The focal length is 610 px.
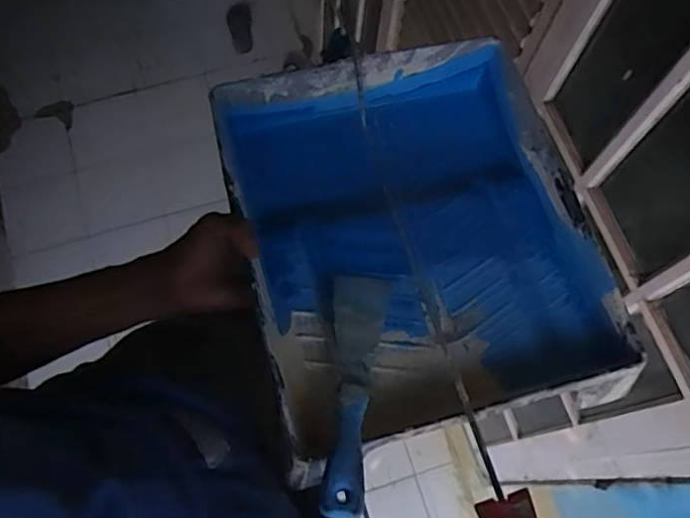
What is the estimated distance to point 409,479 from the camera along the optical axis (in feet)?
7.461

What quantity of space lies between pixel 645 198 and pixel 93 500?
3.744 ft

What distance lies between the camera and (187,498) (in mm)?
405

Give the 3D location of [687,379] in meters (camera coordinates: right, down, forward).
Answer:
(0.475, 0.167, 0.841)

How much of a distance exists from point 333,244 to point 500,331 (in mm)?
164

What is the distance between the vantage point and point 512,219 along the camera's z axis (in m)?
0.570

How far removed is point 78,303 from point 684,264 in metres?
0.703

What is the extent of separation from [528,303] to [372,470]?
192.5 centimetres

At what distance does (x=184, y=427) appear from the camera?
463 mm

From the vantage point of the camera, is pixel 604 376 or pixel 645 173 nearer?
pixel 604 376

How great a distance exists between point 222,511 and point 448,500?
200.5 cm

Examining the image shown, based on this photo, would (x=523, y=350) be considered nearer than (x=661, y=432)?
Yes

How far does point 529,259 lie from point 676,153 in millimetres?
726

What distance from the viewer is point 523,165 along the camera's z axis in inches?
23.32

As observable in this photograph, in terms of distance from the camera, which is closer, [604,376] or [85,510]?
[85,510]

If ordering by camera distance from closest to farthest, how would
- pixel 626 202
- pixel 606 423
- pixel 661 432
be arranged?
1. pixel 661 432
2. pixel 606 423
3. pixel 626 202

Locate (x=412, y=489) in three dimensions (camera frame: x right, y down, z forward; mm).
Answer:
(255, 866, 2270)

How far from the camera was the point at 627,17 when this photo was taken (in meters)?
0.788

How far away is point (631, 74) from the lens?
0.805m

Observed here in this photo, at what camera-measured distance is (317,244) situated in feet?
1.795

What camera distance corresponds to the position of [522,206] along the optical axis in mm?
576

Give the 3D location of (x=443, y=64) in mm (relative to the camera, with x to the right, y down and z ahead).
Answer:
(98, -194, 610)

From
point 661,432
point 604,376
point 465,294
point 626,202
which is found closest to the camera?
point 604,376
